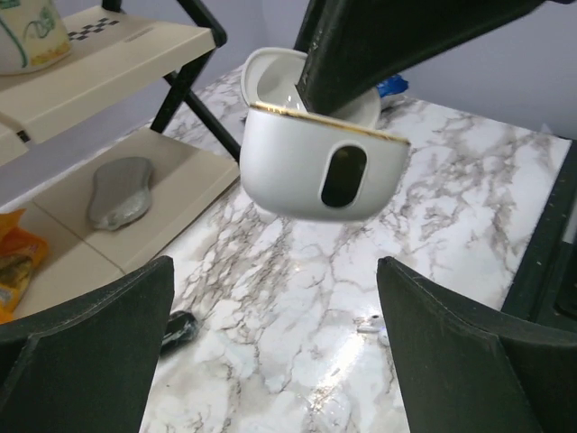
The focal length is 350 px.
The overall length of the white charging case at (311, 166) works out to 5 centimetres.
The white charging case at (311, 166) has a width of 3 centimetres.
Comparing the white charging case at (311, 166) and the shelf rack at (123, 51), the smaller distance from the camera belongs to the white charging case.
